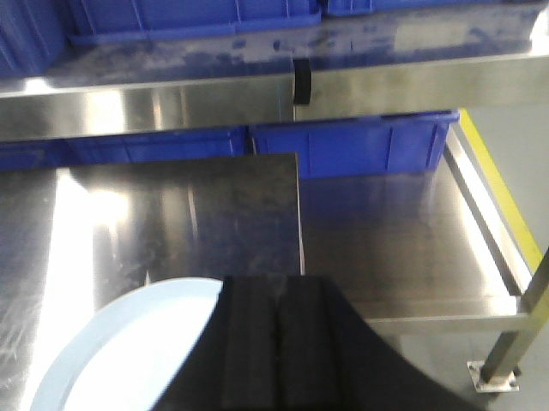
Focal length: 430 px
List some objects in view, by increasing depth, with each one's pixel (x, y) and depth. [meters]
white plate: [127, 355]; 0.332 m
metal shelf: [75, 241]; 0.438 m
metal shelf: [476, 55]; 0.438 m
black clip: [302, 96]; 0.458 m
blue plastic crate: [32, 36]; 0.501 m
metal shelf: [412, 253]; 0.894 m
blue plastic crate: [413, 143]; 1.023 m

